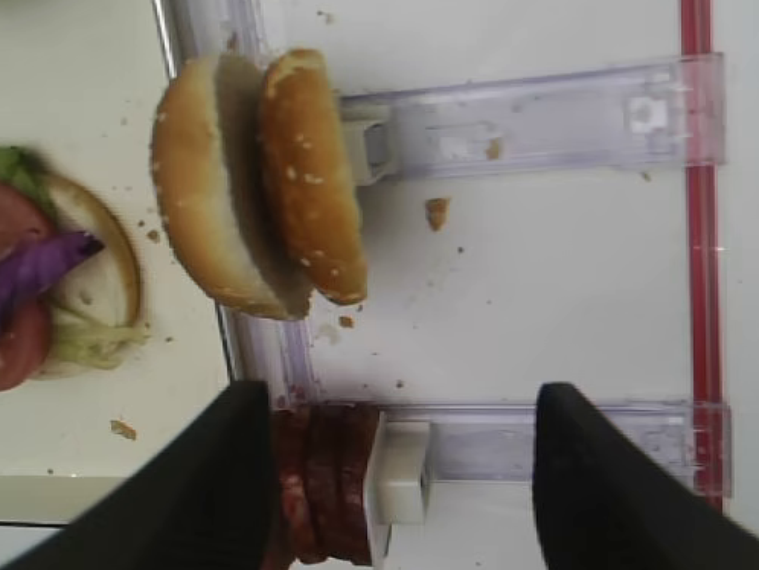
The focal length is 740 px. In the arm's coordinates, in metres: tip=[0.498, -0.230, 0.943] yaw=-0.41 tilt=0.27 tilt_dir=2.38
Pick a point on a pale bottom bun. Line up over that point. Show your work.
Pale bottom bun: pixel (206, 168)
Spot straight below the gripper: (516, 197)
Error right in the picture ≈ -0.076 m
Error up in the picture ≈ 0.025 m
Picture right, in the arm's axes = (cos(yaw), sin(yaw)) = (cos(-0.41), sin(-0.41)) = (0.917, -0.399)
Picture up, in the arm's axes = (-sin(yaw), cos(yaw)) = (0.399, 0.917)
Move = error right * picture right + error up * picture up = -0.076 * (0.917, -0.399) + 0.025 * (0.399, 0.917) = (-0.060, 0.053) m
Target = tip + move = (0.498, -0.230) + (-0.060, 0.053) = (0.438, -0.177) m
Distance to move = sqrt((-0.060)^2 + 0.053^2) = 0.080 m
Lined up already (within 0.02 m)? 0.080 >= 0.02, so no
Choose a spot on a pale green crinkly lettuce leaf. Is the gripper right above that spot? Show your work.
Pale green crinkly lettuce leaf: pixel (9, 166)
Spot straight below the gripper: (516, 197)
Error right in the picture ≈ -0.199 m
Error up in the picture ≈ 0.005 m
Picture right, in the arm's axes = (cos(yaw), sin(yaw)) = (cos(-0.41), sin(-0.41)) = (0.917, -0.399)
Picture up, in the arm's axes = (-sin(yaw), cos(yaw)) = (0.399, 0.917)
Move = error right * picture right + error up * picture up = -0.199 * (0.917, -0.399) + 0.005 * (0.399, 0.917) = (-0.180, 0.084) m
Target = tip + move = (0.498, -0.230) + (-0.180, 0.084) = (0.318, -0.146) m
Distance to move = sqrt((-0.180)^2 + 0.084^2) = 0.199 m
Lined up (within 0.02 m)? 0.199 >= 0.02, so no
